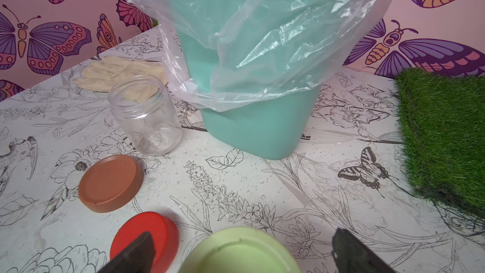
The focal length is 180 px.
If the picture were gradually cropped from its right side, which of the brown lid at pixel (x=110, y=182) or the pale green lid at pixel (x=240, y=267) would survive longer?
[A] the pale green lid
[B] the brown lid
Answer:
B
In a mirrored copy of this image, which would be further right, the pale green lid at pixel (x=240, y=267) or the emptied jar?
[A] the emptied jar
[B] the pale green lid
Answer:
A
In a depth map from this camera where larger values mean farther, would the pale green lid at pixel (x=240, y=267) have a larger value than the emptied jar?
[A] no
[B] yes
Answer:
A
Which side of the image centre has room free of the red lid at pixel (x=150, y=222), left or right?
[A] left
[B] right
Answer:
B
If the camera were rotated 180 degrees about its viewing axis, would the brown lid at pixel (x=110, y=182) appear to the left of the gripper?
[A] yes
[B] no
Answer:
B
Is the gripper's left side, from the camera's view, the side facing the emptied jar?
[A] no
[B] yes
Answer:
B
